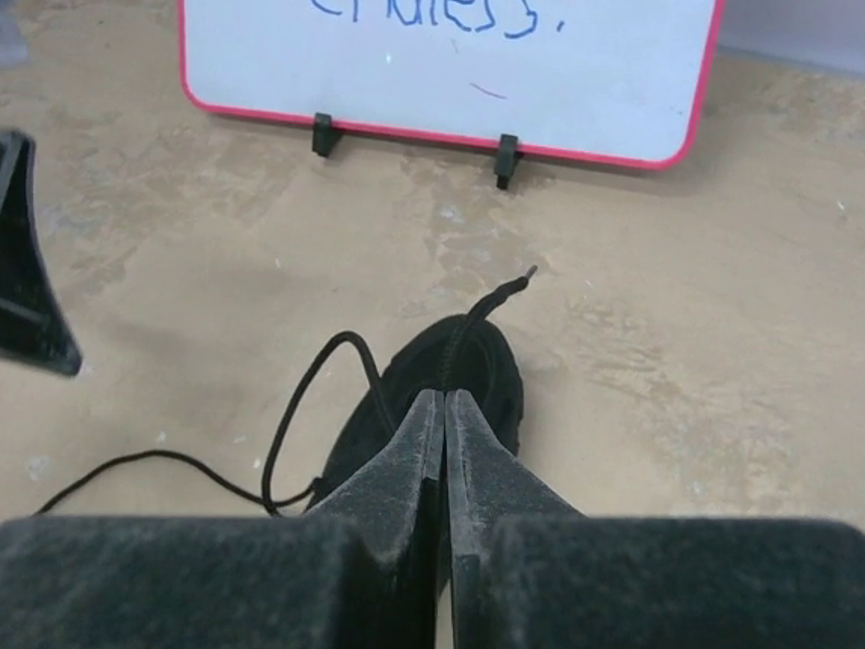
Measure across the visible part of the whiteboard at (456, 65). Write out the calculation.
Physical span ≈ 41.6 cm
Endpoints: (181, 65), (708, 65)
Apparent span = 708 - 181 = 527 px
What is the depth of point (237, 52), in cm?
53.1
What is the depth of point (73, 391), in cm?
46.0
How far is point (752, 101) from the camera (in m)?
0.55
